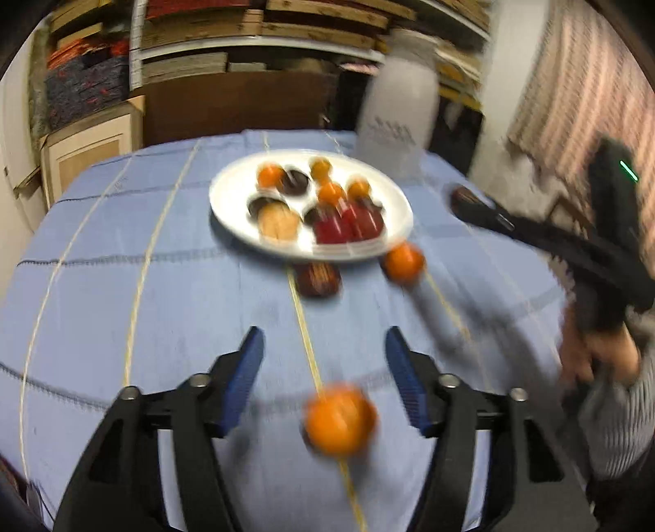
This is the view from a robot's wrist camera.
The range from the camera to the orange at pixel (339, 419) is 12.0 centimetres.
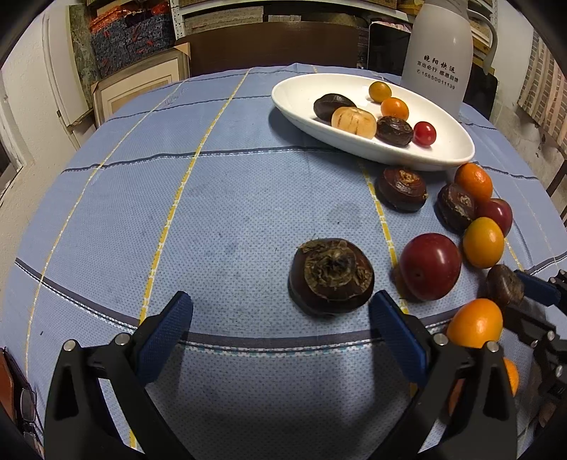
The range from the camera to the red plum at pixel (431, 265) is 9.2 centimetres.
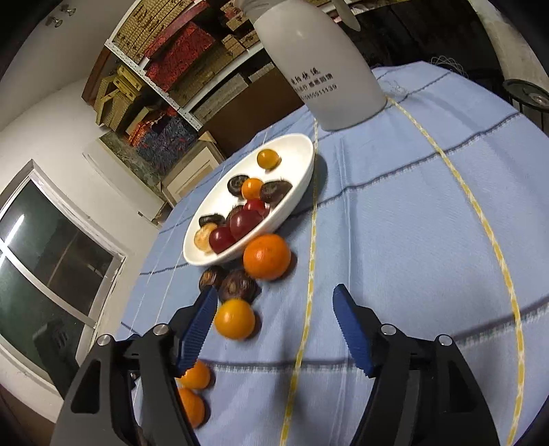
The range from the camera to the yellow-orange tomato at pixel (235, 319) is 16.8 centimetres.
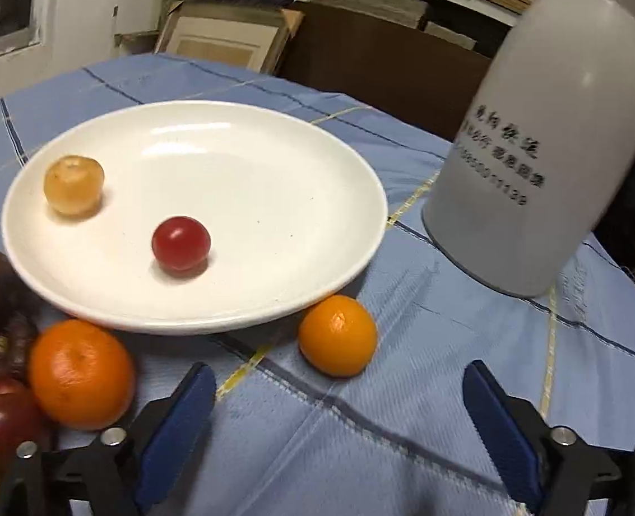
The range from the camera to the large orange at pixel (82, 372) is 9.7 centimetres.
